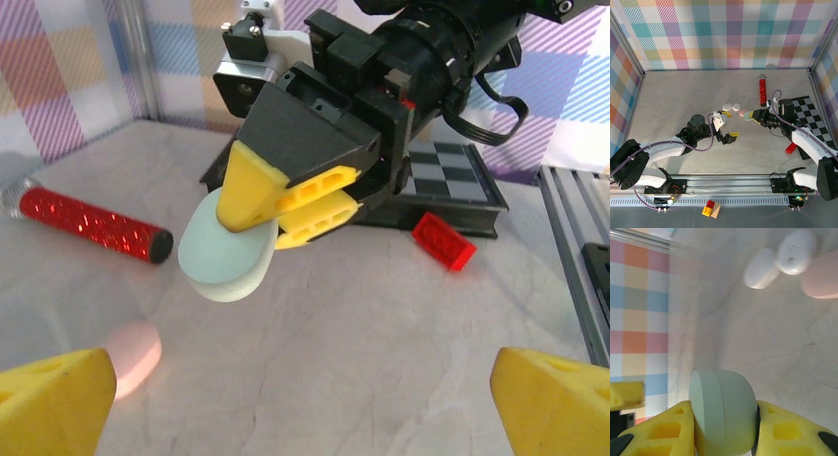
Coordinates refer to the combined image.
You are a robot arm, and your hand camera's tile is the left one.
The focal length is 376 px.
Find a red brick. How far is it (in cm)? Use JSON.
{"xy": [443, 242], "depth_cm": 39.6}
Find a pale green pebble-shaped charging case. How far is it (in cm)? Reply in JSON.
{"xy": [224, 258], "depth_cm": 16.5}
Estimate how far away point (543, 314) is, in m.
0.343
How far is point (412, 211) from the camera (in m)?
0.429
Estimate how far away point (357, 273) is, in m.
0.385
